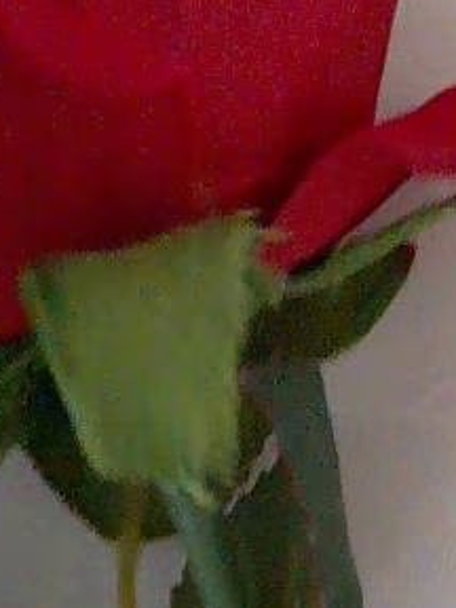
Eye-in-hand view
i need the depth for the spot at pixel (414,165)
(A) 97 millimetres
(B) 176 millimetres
A
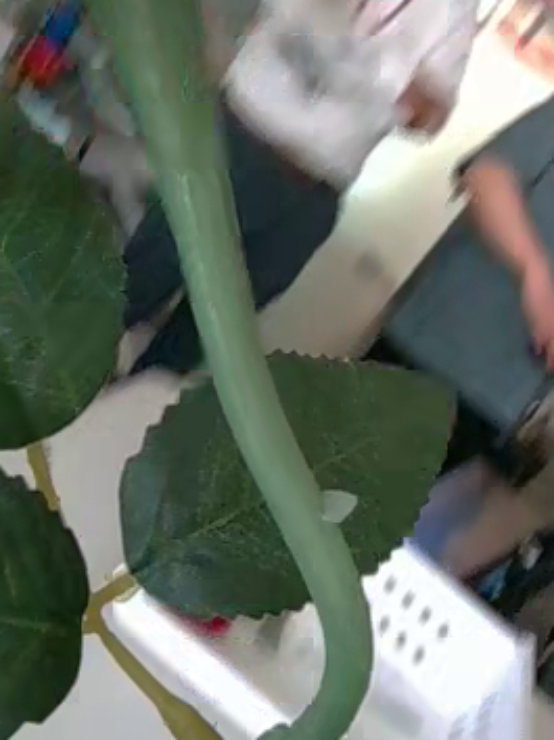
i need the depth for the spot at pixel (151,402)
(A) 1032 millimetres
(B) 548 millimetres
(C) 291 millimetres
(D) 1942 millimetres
A
